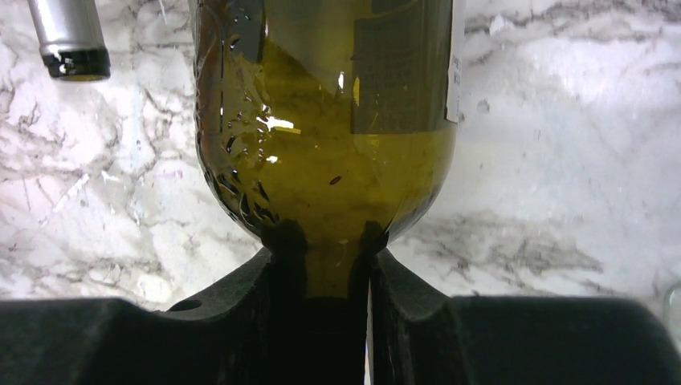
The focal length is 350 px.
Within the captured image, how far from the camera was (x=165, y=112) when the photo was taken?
0.229 meters

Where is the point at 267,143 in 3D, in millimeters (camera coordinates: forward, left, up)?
(91, 19, 13)

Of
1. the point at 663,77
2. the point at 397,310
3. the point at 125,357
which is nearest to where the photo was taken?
the point at 125,357

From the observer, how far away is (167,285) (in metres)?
0.270

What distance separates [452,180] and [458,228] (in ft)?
0.088

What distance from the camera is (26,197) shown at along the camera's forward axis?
0.969 ft

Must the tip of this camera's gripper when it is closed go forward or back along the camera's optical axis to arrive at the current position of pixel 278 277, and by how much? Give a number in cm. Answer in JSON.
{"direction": "back", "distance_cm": 4.1}

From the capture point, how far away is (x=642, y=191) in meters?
0.160

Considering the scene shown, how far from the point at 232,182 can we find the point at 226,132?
0.044 feet

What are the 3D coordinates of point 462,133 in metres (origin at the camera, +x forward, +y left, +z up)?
(0.178, -0.061, 0.031)

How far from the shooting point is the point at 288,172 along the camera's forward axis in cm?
9.2

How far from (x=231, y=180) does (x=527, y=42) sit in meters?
0.148

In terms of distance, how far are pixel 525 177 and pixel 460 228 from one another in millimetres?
42

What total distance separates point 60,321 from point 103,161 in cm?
27.3

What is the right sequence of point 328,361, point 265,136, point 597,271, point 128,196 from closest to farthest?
point 265,136
point 328,361
point 597,271
point 128,196

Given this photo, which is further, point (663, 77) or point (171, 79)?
point (171, 79)

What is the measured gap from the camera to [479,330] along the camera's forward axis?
1.38 inches

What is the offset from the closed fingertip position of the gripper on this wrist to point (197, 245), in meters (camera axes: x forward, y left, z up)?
(0.101, 0.099, -0.018)

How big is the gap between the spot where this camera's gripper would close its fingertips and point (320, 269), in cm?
4.6

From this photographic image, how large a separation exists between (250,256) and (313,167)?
16.4cm

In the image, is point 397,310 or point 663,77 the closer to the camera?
point 397,310

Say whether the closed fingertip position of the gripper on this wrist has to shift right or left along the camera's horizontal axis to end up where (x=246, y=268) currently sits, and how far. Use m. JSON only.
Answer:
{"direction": "left", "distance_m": 0.023}

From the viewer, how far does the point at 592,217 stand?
0.169m

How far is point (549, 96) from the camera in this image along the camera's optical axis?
0.162 meters

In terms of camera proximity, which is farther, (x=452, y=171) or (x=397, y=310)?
(x=452, y=171)

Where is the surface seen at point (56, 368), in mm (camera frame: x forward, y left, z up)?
(31, 26, -16)

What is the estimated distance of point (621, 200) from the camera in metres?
0.164
